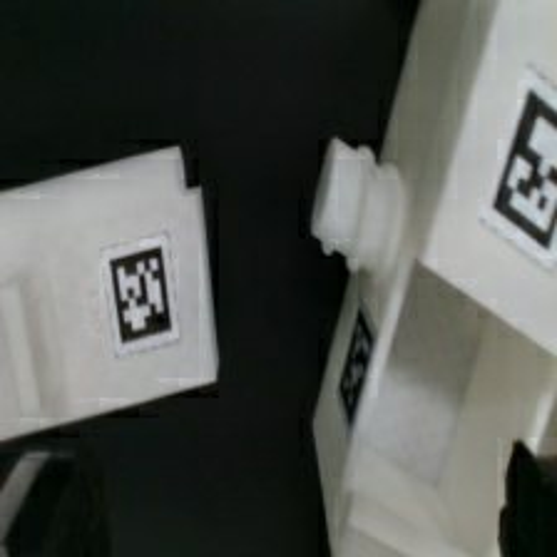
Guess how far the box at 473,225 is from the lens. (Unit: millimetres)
112mm
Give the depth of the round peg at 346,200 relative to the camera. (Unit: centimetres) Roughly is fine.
13cm
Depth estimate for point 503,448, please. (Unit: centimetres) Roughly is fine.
15cm
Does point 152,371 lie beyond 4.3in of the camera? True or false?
true
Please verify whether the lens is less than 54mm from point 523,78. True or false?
false
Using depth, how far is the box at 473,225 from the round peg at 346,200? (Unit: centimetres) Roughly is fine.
4cm
